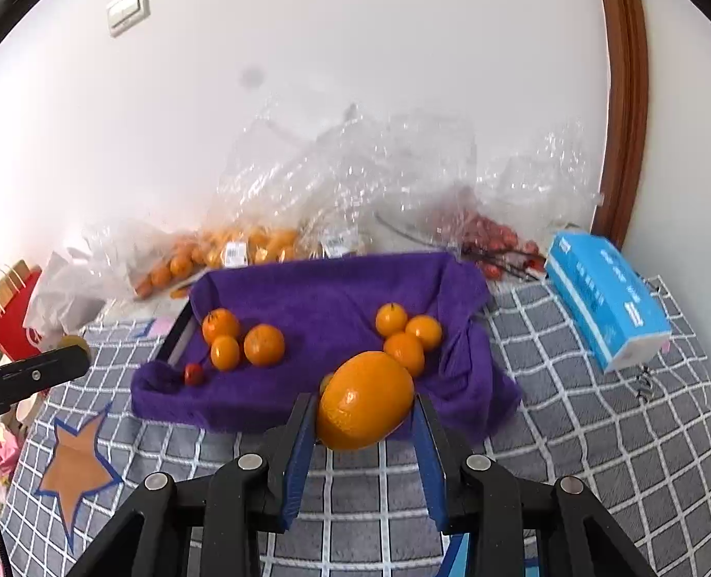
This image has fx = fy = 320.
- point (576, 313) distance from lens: 11 in
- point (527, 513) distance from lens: 2 in
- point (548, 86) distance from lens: 14 in
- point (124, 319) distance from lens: 16 in
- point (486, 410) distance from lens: 8 in
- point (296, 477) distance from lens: 3 in
